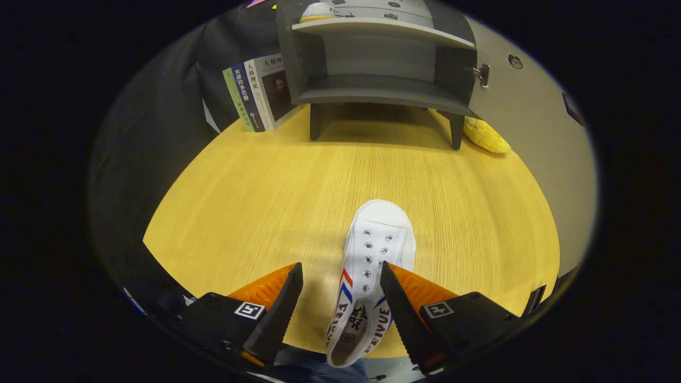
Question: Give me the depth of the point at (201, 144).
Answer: 532 millimeters.

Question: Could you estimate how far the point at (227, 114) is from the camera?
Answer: 585 millimeters.

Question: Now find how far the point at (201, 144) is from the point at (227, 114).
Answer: 208 millimeters.

